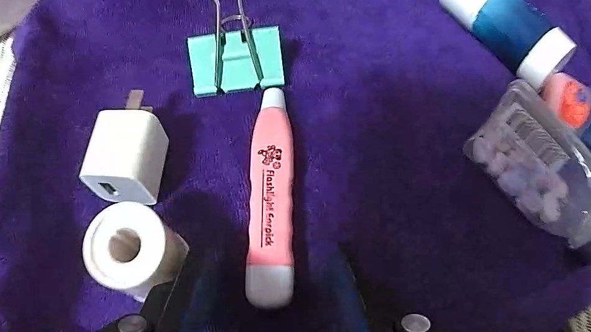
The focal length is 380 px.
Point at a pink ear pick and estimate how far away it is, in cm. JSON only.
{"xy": [273, 197], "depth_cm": 13.4}
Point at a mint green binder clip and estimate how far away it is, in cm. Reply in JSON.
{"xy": [239, 67], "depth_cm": 16.6}
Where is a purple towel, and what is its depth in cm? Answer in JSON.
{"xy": [403, 24], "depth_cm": 18.9}
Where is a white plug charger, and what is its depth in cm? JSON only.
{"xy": [125, 157], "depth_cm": 12.8}
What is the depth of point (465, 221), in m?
0.137
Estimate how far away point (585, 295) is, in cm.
8.9
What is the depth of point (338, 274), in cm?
10.1
